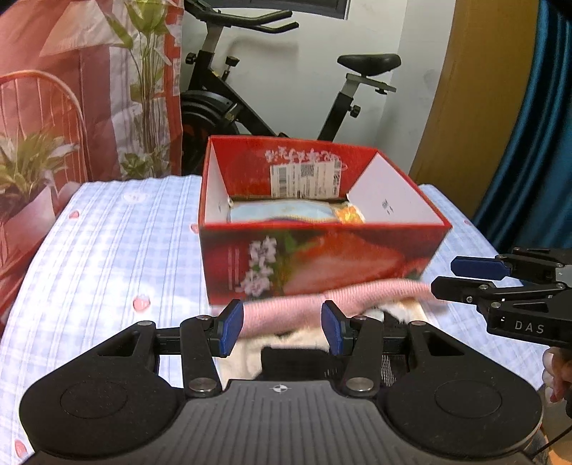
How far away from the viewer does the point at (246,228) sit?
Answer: ~24.1 centimetres
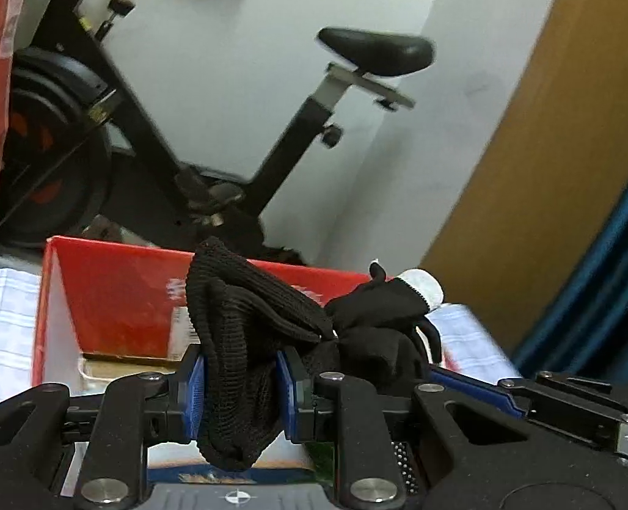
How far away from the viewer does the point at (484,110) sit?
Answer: ~83.9 centimetres
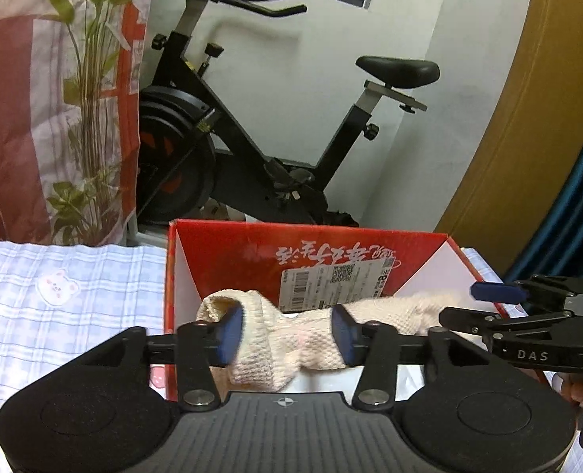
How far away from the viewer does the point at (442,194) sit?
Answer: ~78.0 centimetres
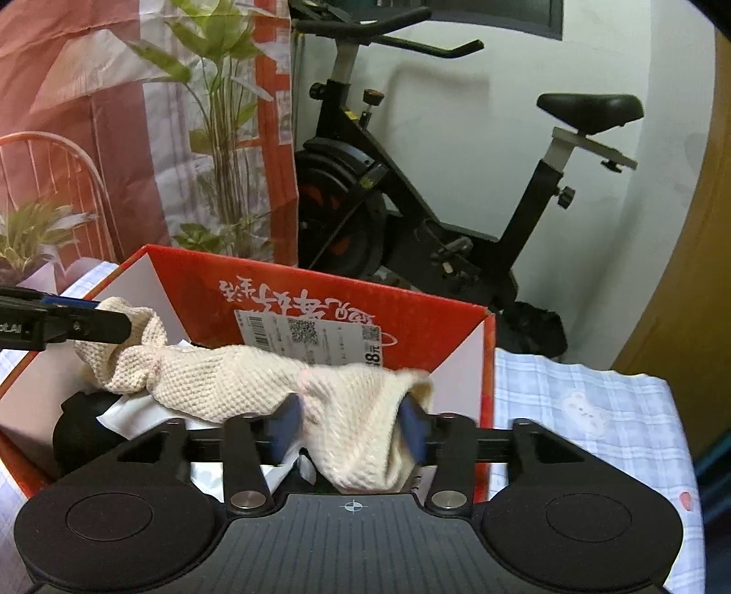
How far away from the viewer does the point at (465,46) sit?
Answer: ~66.5 centimetres
